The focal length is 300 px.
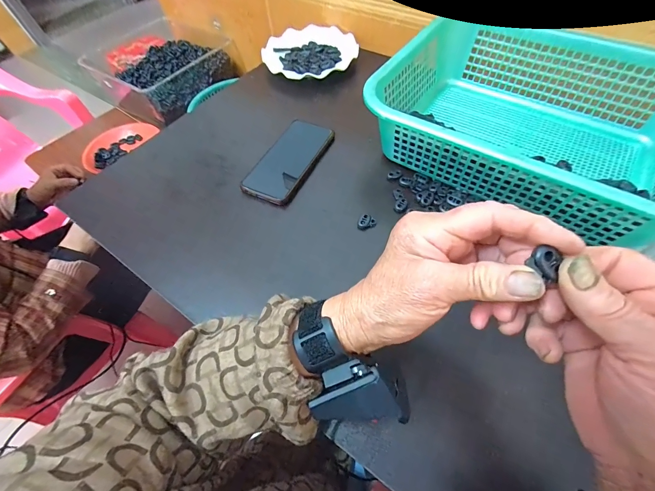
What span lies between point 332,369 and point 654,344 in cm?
18.0

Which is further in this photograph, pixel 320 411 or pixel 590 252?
pixel 320 411

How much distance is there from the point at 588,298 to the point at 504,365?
0.166 m

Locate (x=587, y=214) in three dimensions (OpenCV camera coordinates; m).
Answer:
(0.270, -0.032, 0.314)

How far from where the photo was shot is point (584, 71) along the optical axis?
43.1 centimetres

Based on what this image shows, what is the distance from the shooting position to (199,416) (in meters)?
0.241

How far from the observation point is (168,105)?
2.547ft

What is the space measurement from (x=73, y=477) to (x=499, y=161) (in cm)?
42.9

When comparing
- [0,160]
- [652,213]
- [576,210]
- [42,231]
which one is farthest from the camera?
[0,160]

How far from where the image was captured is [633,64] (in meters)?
0.400

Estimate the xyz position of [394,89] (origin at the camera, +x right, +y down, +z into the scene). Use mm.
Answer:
(92, -217, 420)

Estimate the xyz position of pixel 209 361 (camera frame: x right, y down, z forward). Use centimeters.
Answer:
(-9.7, 9.5, 24.8)

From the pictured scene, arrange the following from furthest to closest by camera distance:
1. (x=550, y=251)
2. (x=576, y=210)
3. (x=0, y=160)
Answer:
(x=0, y=160), (x=576, y=210), (x=550, y=251)

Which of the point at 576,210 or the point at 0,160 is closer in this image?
the point at 576,210

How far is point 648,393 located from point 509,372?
0.539 feet

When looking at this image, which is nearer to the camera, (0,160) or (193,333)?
(193,333)

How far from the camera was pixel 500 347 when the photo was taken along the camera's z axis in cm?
30.1

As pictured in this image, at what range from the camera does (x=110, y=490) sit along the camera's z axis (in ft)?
0.586

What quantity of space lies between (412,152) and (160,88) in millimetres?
726

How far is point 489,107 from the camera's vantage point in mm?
497

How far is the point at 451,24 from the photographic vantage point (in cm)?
45.4

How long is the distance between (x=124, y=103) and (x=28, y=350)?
74.0cm

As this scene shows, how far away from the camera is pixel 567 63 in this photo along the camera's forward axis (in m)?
0.436
